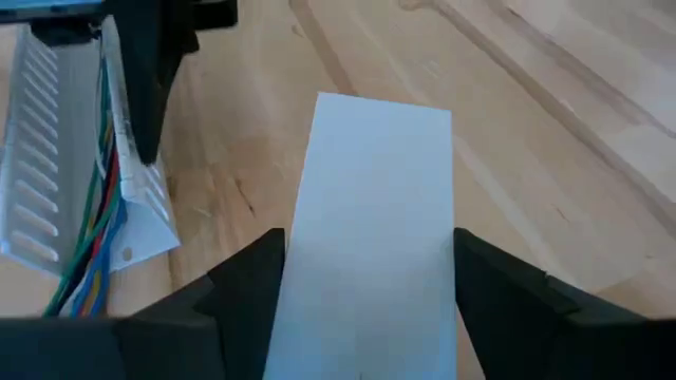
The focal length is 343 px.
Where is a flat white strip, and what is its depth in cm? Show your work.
Position in the image: (375, 201)
Edge pixels: (289, 236), (452, 236)
Span in pixels = 452 - 289 = 163 px
True span ≈ 4.8 cm
Distance = focal length × true span / span in pixels = 343 × 4.8 / 163 = 10.1 cm
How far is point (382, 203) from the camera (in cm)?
10.4
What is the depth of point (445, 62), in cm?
24.6
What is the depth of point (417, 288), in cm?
9.4
